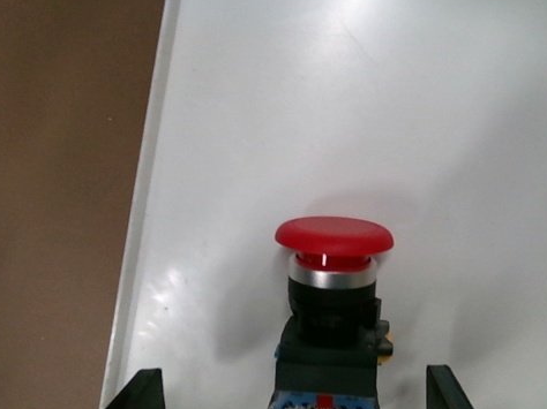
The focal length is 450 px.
**To line the hand up with the button located at column 331, row 315, how far left or right, and how far up or down? [centimetres]**
About 1.4cm right and 1.4cm up.

**The button located at column 331, row 315: how far in front of the fingers, along the direction the hand points? [centimetres]**
2.5cm in the pointing direction.

